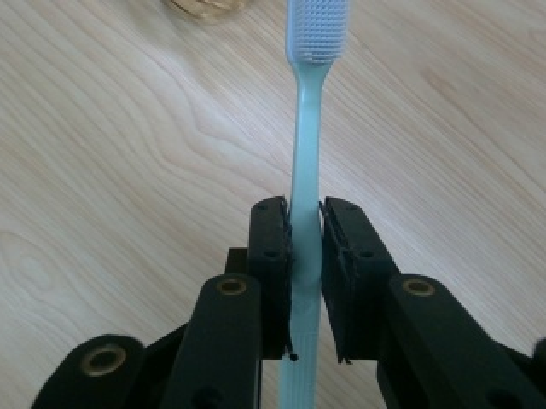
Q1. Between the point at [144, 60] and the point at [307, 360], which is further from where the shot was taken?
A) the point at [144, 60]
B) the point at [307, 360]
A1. A) the point at [144, 60]

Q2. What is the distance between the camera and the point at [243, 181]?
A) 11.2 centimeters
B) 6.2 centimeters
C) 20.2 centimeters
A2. C) 20.2 centimeters

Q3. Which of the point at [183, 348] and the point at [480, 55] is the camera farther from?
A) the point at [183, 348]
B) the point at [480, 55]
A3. B) the point at [480, 55]

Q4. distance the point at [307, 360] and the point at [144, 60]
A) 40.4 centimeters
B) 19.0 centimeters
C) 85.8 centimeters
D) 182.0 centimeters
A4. B) 19.0 centimeters

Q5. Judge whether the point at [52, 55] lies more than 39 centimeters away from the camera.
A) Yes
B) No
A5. B) No

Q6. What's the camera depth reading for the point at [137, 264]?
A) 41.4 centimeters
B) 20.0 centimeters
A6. B) 20.0 centimeters

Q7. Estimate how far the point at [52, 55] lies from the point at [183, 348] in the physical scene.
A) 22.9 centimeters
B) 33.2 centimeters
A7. A) 22.9 centimeters

